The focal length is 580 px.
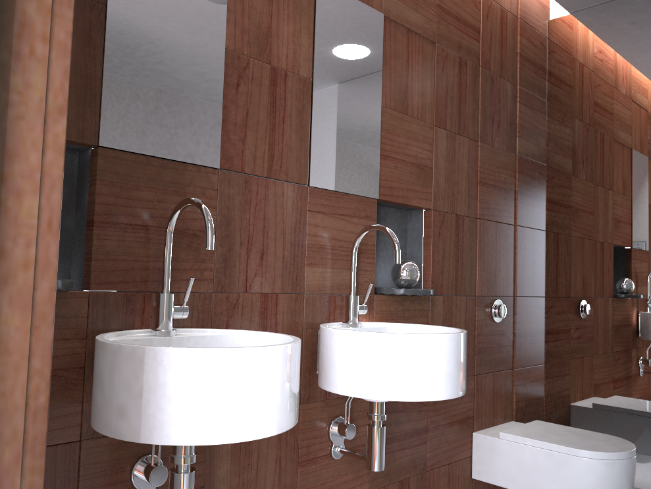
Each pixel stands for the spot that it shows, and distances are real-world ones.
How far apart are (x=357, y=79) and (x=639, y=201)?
145 cm

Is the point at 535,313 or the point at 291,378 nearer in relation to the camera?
the point at 291,378

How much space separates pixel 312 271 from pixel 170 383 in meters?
0.78

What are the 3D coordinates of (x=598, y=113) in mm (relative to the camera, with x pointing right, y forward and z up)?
(1253, 2678, 604)

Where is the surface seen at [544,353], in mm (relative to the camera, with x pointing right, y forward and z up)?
(1037, 2767, -517)

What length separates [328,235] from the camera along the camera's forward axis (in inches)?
70.3

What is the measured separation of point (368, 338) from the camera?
1.47 metres

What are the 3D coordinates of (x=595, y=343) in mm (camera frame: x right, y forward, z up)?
(1211, 2615, -442)

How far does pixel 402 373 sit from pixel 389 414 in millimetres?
576

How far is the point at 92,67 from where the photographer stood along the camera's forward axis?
4.20 feet

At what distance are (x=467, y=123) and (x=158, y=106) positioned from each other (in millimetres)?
1379

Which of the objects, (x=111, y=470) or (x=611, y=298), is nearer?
(x=111, y=470)

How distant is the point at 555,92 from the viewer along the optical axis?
283 cm

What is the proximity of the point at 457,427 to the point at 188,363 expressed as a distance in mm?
1535

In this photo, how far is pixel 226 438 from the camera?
103 cm

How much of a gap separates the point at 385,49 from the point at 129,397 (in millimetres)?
1459

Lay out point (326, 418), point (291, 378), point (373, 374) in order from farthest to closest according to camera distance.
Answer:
point (326, 418) > point (373, 374) > point (291, 378)

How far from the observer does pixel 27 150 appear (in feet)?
1.83

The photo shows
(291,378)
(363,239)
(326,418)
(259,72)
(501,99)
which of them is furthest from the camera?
(501,99)

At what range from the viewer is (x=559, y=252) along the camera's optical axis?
9.06 ft

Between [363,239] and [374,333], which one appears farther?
[363,239]

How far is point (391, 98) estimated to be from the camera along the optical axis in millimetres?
2021

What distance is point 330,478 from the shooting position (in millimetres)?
1765
